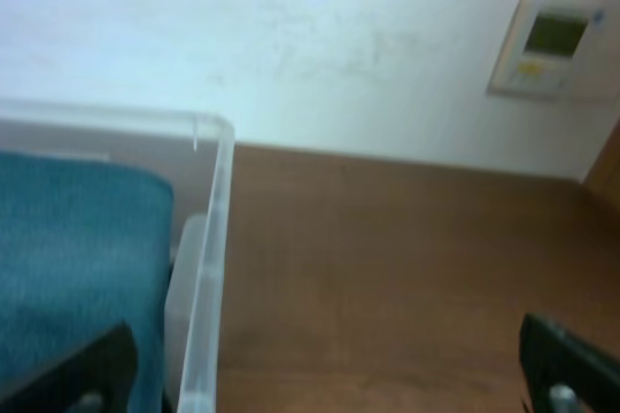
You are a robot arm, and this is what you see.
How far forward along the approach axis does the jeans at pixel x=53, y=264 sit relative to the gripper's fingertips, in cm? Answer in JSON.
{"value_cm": 8.6}

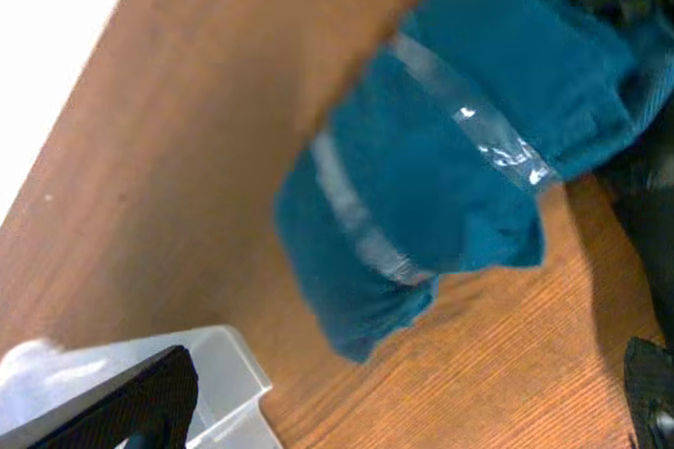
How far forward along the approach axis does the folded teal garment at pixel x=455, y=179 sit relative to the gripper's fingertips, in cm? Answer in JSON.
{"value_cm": 11.1}

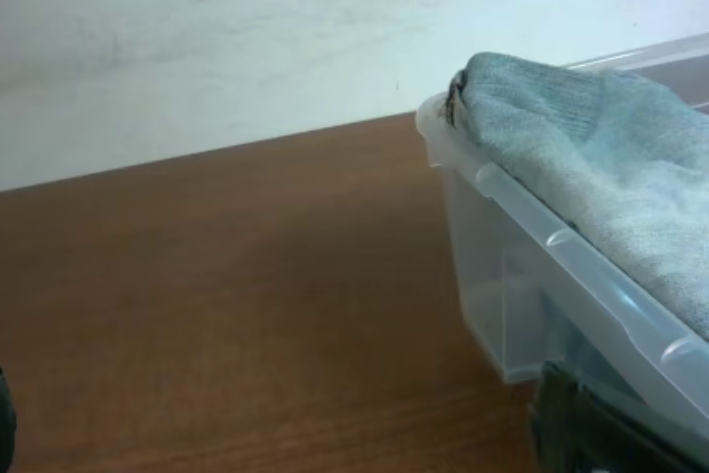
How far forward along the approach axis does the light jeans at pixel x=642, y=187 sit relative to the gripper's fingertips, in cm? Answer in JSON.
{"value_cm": 9.9}

